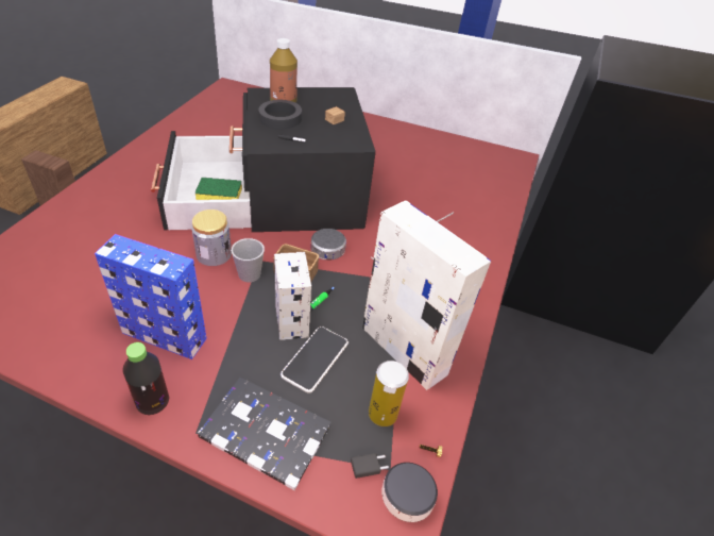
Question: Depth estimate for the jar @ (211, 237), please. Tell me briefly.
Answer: About 1.123 metres from the camera.

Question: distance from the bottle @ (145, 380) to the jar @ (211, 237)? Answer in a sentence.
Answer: That's roughly 0.388 metres.

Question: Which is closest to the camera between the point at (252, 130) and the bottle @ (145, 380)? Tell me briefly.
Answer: The bottle @ (145, 380), by the look of it.

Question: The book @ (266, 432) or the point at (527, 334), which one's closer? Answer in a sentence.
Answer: That's the book @ (266, 432).

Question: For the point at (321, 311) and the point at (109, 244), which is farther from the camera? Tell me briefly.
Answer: Farther: the point at (321, 311)

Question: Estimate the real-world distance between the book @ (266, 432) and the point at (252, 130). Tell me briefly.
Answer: Roughly 0.697 metres in a straight line.

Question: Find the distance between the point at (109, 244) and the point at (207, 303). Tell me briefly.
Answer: Somewhere around 0.272 metres.

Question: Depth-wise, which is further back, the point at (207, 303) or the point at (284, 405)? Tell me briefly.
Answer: The point at (207, 303), I'd say.

